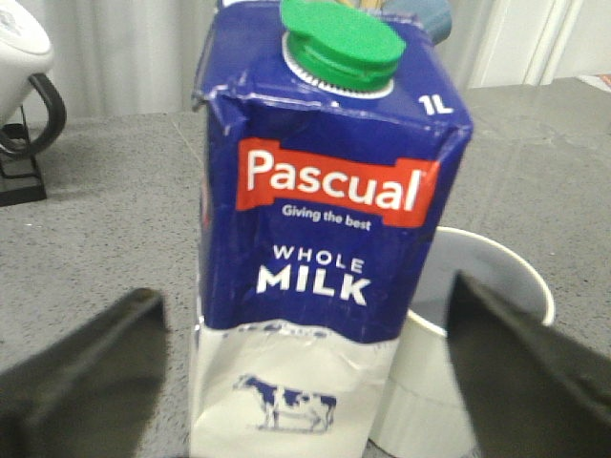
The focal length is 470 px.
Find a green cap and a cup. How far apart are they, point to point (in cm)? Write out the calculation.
Green cap: pixel (340, 43), depth ~ 11.9 cm
Cup: pixel (421, 422), depth ~ 21.8 cm
Gap across the image ~ 14.7 cm
Depth gap = 21.8 - 11.9 = 9.9 cm
Straight-line distance = sqrt(gap across the image**2 + depth gap**2) = sqrt(14.7**2 + 9.9**2) = 17.7 cm
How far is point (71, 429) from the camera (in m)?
0.069
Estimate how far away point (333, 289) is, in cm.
14.7
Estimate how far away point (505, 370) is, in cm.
8.4
